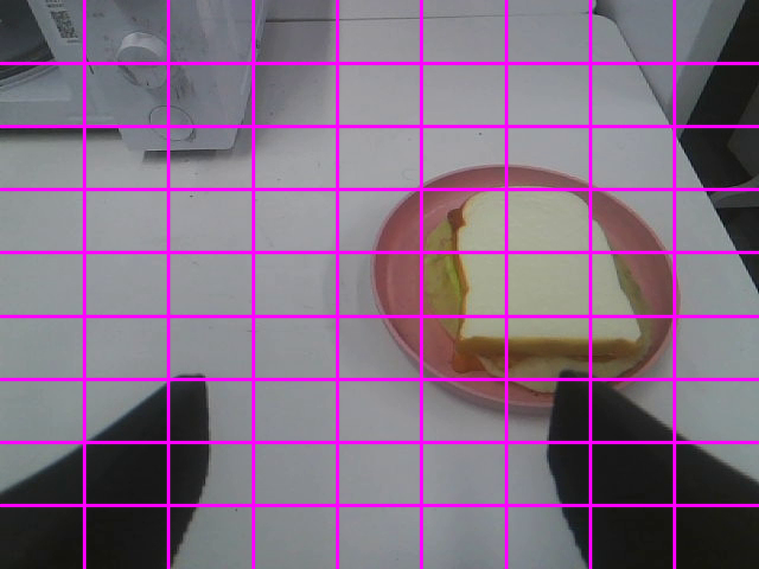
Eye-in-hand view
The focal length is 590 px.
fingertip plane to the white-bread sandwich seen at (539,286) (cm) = 23.3
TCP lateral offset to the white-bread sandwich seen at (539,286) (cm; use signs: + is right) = 10.4
